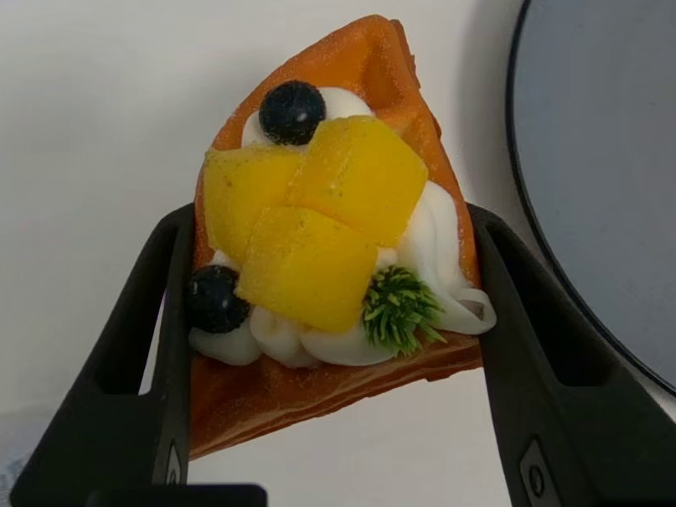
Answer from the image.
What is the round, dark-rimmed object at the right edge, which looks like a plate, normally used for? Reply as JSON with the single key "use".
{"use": "serving or holding food"}

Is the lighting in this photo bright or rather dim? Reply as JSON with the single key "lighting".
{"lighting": "rather dim"}

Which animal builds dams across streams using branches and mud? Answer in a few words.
The beaver

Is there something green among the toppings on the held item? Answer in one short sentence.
Yes, there is a small green sprig among the toppings.

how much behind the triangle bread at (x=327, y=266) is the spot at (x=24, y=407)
11.8 centimeters

